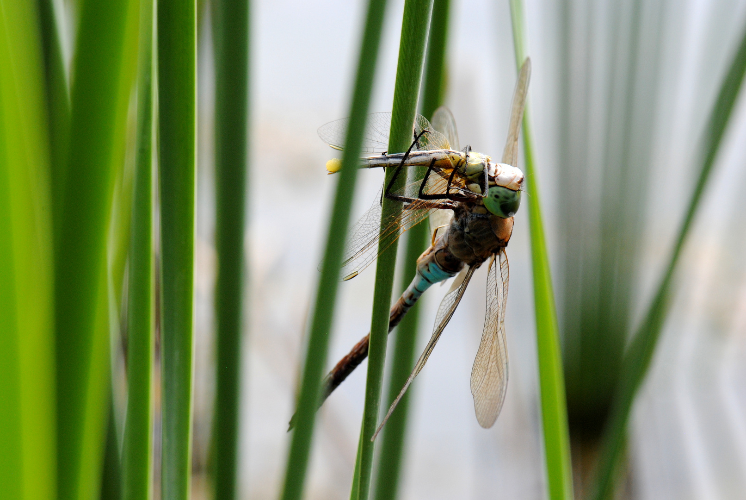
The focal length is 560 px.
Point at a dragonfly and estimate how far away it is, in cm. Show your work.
Pixel: (456, 237)
Edge pixels: (438, 109), (483, 425)
Size in the image = √((483 - 438)² + (425 - 109)²) = 319 px
True size ≈ 6.5 cm
Distance = focal length × true size / size in the image = 560 × 6.5 / 319 = 11.4 cm
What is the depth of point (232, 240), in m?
0.09
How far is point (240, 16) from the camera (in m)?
0.08
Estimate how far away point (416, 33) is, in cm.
6.6
